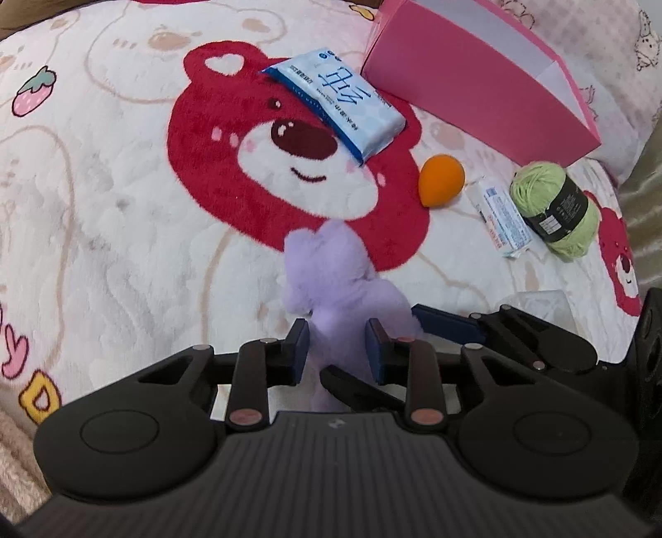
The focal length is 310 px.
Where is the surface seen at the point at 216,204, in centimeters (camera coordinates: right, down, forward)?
(-7.6, -3.3, 19.3)

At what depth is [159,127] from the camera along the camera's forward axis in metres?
0.20

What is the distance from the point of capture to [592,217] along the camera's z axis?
9.66 inches

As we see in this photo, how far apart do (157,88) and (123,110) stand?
37 mm

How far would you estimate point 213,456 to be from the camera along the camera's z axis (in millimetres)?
47

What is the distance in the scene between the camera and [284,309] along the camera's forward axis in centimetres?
18.1

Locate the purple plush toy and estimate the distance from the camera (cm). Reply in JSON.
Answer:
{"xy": [335, 285], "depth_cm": 17.0}

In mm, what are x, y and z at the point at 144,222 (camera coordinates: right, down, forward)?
(-122, -21, 174)

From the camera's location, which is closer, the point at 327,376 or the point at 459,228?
the point at 327,376

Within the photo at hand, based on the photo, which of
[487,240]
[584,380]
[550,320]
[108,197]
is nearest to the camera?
[584,380]

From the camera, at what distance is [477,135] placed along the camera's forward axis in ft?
1.02

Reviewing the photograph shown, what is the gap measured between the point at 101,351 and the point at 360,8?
0.48 m

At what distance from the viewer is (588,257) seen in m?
0.32

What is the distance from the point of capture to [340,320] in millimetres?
158

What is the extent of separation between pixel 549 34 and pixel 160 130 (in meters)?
0.57

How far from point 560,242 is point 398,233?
0.20 metres

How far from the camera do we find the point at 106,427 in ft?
0.15
